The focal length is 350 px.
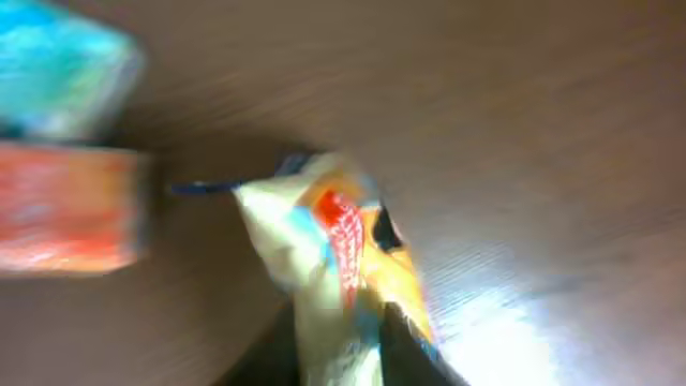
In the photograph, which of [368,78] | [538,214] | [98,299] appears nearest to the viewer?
[98,299]

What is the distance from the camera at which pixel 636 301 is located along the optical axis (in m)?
0.249

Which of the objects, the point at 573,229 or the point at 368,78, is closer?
the point at 368,78

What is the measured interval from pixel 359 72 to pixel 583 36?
0.175 meters

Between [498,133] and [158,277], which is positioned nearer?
[158,277]

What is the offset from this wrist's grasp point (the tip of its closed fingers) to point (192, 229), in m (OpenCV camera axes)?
(-0.078, -0.015, 0.089)

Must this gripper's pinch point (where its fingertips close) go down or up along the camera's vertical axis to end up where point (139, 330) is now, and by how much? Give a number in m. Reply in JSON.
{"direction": "down", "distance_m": 0.036}

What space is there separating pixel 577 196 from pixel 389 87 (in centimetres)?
15.4

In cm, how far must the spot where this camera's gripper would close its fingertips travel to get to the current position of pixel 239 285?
10.8

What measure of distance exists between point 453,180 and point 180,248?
0.164 m

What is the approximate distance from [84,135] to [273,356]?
0.161m

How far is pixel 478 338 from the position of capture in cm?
21.8

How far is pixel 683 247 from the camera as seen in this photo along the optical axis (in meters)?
0.263

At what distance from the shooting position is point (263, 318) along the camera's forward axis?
189 millimetres

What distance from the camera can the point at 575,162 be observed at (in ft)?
0.797

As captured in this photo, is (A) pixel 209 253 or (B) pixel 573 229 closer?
(A) pixel 209 253

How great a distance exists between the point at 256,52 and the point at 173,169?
0.262 feet

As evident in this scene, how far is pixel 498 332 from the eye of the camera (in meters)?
0.222

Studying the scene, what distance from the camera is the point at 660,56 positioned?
26.7 cm

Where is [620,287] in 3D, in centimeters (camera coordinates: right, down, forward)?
(20.1, 6.9, 24.7)

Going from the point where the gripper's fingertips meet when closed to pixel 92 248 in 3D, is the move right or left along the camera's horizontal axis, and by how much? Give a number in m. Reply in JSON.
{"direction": "left", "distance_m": 0.102}

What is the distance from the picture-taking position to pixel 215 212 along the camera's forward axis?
18.6cm

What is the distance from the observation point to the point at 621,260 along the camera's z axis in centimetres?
24.8

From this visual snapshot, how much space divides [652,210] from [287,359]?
30.7 centimetres

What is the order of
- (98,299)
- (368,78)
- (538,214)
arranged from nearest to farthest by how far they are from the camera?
(98,299)
(368,78)
(538,214)

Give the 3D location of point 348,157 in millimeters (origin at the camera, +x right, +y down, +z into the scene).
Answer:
(5, -20, 205)

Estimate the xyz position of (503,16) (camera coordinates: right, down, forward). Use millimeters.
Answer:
(111, -119, 235)
